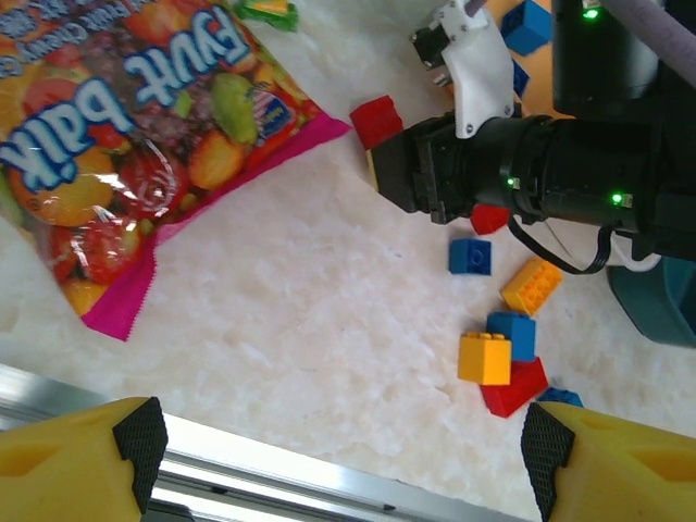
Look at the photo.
To put the small blue brick at (x=470, y=255) at the image centre by turning the camera, should the camera turn left or right? Answer: right
Compared with the spot now at the image centre, does the small blue brick at (x=470, y=255) slip out of the picture later or earlier when the camera turns right? Answer: later
